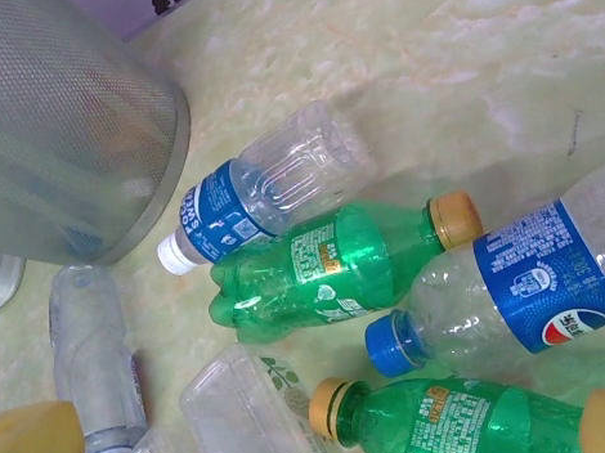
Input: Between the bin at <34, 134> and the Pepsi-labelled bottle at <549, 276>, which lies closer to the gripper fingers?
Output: Pepsi-labelled bottle
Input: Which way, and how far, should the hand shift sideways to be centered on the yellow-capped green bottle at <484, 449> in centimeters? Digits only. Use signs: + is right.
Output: 6.0
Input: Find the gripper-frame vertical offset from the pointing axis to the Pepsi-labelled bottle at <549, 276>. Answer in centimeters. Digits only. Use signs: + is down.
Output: 2.8
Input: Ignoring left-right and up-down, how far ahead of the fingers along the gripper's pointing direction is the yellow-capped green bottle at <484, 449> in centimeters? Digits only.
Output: 6.5
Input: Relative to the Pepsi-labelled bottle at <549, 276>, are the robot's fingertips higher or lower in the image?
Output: Lower
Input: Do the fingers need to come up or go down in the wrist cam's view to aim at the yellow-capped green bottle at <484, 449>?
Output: down
